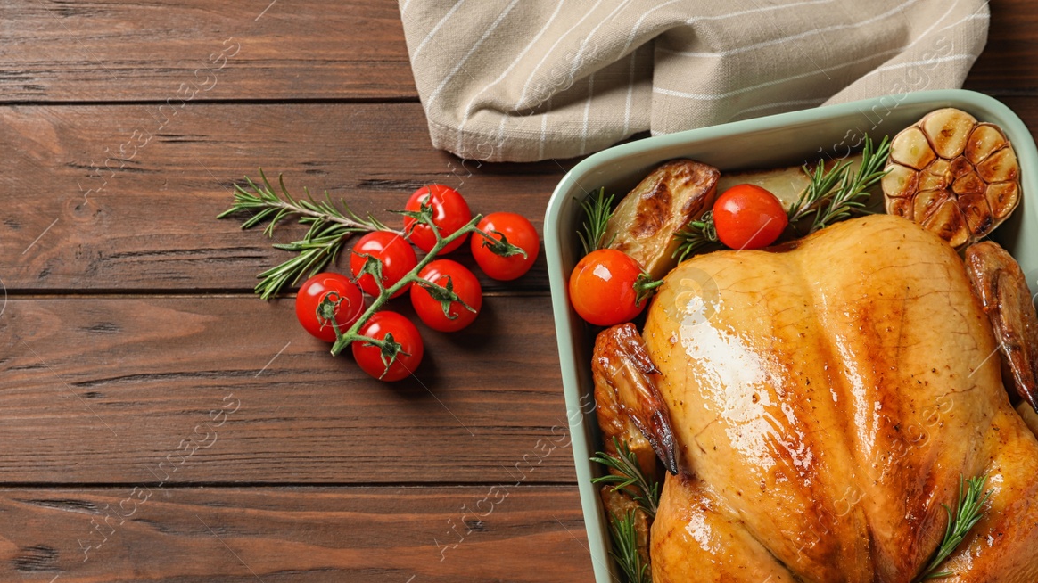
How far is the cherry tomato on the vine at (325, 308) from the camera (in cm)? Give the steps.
Edges: (304, 327), (351, 280)
Real span: about 3.0 cm
Span in pixels = sqrt((351 - 304)^2 + (327 - 280)^2) = 66 px
Focal length: about 2380 px
Depth = focal length * real span / span in pixels = 2380 * 3.0 / 66 = 108.2 cm
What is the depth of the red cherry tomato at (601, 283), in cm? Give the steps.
Edges: (606, 248), (606, 326)
Real span: about 3.3 cm
Span in pixels = 326 - 248 = 78 px
Depth = focal length * real span / span in pixels = 2380 * 3.3 / 78 = 100.7 cm
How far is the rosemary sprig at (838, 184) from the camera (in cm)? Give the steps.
Edges: (786, 212), (885, 163)
Real span: about 4.8 cm
Span in pixels = sqrt((885 - 786)^2 + (212 - 163)^2) = 110 px
Depth = focal length * real span / span in pixels = 2380 * 4.8 / 110 = 103.9 cm
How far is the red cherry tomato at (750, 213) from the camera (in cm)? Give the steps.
Edges: (713, 216), (788, 217)
Real span: about 3.2 cm
Span in pixels = sqrt((788 - 713)^2 + (217 - 216)^2) = 75 px
Depth = focal length * real span / span in pixels = 2380 * 3.2 / 75 = 101.5 cm
